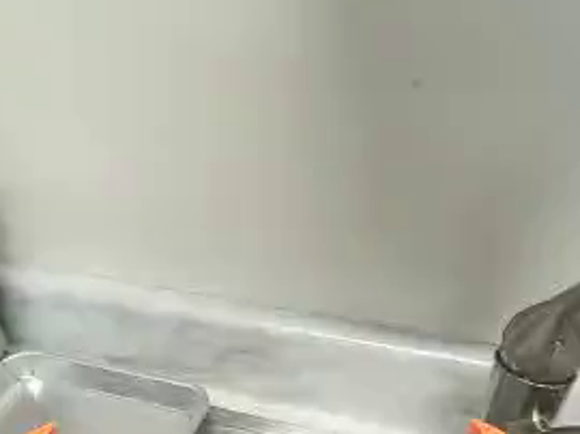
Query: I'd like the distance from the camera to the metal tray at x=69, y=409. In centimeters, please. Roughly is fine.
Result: I'd say 46 cm.
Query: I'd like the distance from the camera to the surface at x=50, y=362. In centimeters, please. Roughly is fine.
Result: I'd say 50 cm.
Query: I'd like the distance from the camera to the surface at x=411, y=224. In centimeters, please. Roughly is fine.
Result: I'd say 42 cm.
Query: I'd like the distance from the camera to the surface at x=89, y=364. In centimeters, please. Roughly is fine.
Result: I'd say 49 cm.
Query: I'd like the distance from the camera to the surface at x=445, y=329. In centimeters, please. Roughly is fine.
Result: I'd say 45 cm.
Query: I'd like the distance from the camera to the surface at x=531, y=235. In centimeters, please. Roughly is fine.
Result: I'd say 40 cm.
